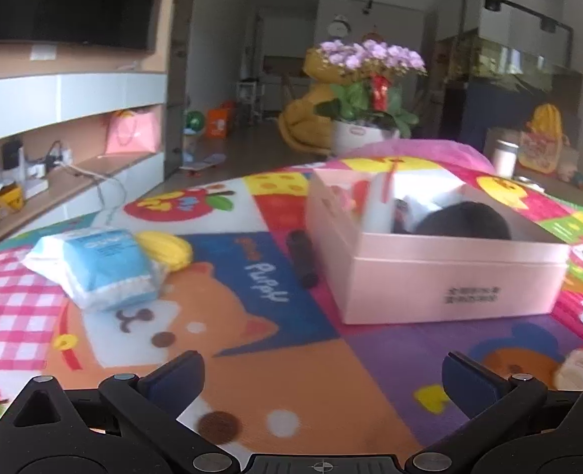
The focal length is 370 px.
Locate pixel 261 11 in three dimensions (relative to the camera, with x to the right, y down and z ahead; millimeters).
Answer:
(-523, -3479, 5003)

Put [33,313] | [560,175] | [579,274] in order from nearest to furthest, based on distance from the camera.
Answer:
1. [33,313]
2. [579,274]
3. [560,175]

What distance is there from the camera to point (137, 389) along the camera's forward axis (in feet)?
0.291

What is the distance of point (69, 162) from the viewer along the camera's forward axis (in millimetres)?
1673

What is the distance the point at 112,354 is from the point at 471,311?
25.4cm

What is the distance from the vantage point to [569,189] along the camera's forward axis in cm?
142.5

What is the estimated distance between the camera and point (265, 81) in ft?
17.292

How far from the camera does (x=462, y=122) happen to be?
2.122 m

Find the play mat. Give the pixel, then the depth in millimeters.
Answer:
[370,373], 208 millimeters

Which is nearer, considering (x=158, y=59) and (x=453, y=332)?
(x=453, y=332)

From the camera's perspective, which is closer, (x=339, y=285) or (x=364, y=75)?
(x=339, y=285)

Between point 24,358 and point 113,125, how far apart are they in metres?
2.140

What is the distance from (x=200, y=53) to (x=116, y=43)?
6.502ft

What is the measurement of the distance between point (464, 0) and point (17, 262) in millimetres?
2835

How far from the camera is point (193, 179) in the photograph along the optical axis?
8.000ft

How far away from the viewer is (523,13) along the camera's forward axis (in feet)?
7.086

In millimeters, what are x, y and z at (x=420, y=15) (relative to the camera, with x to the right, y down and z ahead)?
(1780, -3253, 4482)

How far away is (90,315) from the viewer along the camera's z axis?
9.34 inches
